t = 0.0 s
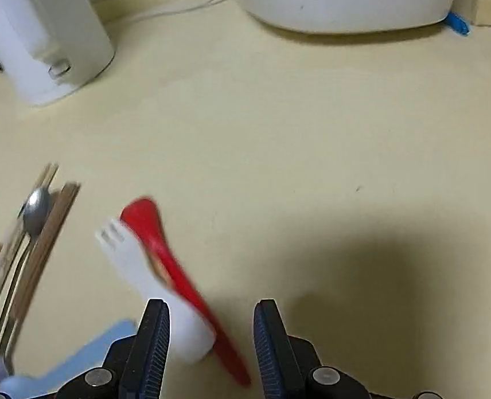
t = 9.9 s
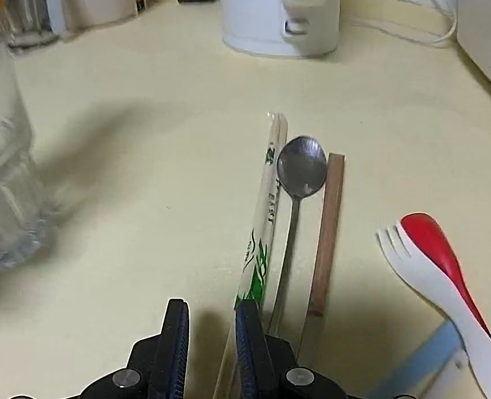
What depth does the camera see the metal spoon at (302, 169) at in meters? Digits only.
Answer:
0.208
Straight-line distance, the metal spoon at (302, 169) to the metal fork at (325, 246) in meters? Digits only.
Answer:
0.052
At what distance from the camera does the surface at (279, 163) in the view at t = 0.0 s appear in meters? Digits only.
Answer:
0.224
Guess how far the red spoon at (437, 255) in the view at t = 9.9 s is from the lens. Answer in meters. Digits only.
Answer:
0.169
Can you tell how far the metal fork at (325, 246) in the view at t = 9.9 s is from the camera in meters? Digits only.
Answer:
0.176
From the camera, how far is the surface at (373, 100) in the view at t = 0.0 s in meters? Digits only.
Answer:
0.248
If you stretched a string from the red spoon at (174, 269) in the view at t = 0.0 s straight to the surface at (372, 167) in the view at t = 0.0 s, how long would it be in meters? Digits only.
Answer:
0.131
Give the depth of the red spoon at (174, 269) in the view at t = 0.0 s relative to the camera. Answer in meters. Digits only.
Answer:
0.183
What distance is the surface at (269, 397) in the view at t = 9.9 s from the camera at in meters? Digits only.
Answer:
0.071
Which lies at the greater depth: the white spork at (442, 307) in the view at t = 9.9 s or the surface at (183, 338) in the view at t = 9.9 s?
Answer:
white spork at (442, 307) in the view at t = 9.9 s
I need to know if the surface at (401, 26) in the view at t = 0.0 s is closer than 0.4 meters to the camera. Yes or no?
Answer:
yes
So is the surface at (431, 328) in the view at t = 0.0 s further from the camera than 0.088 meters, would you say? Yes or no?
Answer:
yes
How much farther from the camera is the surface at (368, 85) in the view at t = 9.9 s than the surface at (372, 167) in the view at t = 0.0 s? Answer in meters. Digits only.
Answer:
0.109
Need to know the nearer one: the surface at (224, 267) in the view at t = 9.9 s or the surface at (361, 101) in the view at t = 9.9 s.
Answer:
surface at (224, 267) in the view at t = 9.9 s
